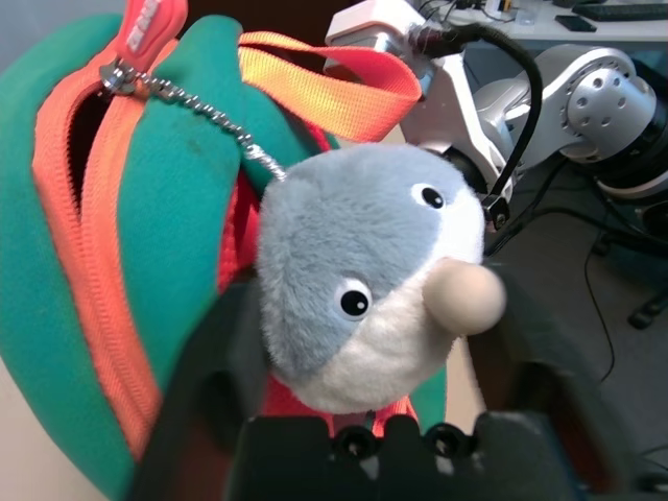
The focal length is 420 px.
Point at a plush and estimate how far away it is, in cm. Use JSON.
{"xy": [374, 281], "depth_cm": 8.3}
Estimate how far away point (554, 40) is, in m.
1.43
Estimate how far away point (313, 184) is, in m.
0.09
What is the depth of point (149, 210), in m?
0.10
